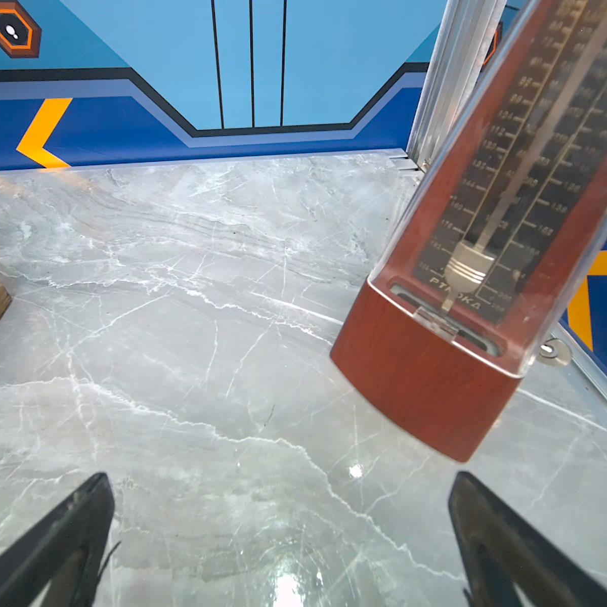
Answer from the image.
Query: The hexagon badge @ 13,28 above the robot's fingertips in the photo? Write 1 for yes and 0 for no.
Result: 1.
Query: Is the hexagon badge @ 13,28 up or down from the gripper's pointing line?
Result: Up.
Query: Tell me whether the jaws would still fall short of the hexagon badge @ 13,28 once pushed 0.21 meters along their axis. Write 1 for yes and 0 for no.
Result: 1
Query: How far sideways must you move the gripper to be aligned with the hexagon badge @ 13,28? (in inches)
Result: Left 10.1 inches.
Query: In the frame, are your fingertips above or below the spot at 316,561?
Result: Above.
